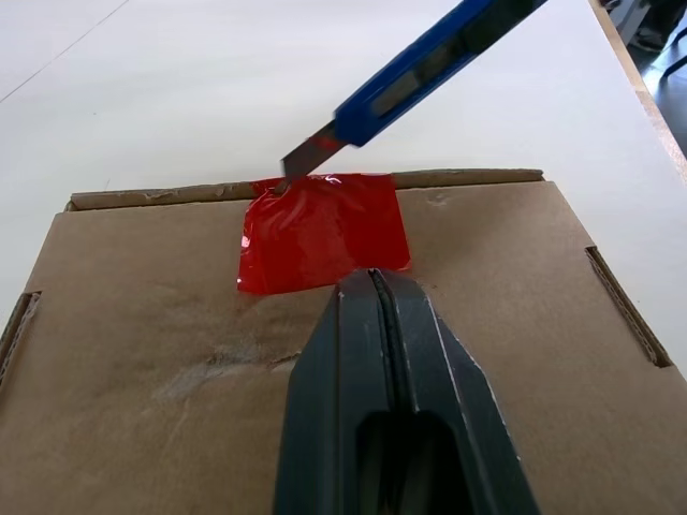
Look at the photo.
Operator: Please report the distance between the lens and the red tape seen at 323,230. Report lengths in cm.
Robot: Around 11.5 cm.
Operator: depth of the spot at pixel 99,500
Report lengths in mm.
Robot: Around 77 mm.
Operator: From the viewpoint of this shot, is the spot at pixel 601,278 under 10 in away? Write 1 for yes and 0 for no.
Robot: 1
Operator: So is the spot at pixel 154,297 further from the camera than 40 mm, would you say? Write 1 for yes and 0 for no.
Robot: 1
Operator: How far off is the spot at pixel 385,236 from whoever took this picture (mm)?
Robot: Around 114 mm.
